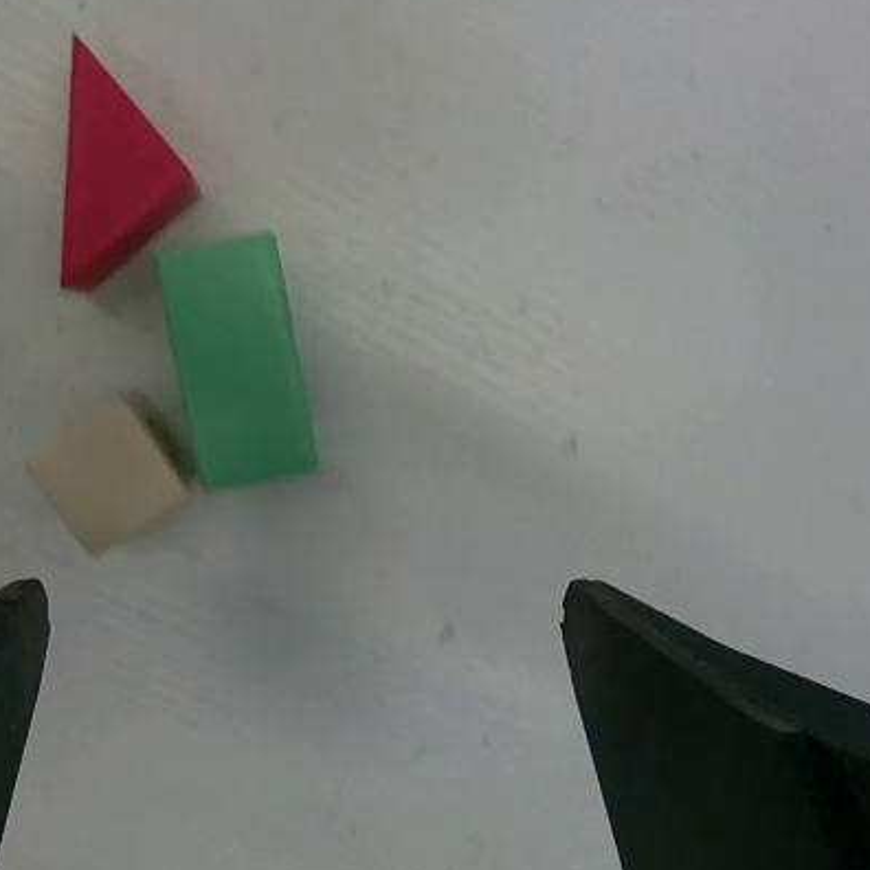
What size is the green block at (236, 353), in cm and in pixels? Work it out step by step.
Real span: about 5.6 cm
Endpoints: (215, 245), (261, 480)
Span in the image = sqrt((261 - 215)^2 + (480 - 245)^2) = 239 px
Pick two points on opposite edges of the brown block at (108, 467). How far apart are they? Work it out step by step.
Real span: about 2.8 cm
Endpoints: (79, 425), (146, 523)
Span in the image = sqrt((146 - 79)^2 + (523 - 425)^2) = 119 px
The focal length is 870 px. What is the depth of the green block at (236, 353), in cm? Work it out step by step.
Depth = focal length * real span / span in the image = 870 * 5.6 / 239 = 20.4 cm
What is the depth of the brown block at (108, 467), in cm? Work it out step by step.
Depth = focal length * real span / span in the image = 870 * 2.8 / 119 = 20.5 cm
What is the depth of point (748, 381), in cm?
24.1
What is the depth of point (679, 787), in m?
0.103
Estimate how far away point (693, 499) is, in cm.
24.7
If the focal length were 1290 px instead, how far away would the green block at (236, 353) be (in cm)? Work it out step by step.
Depth = focal length * real span / span in the image = 1290 * 5.6 / 239 = 30.2 cm
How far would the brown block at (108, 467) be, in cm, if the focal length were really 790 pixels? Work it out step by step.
Depth = focal length * real span / span in the image = 790 * 2.8 / 119 = 18.6 cm
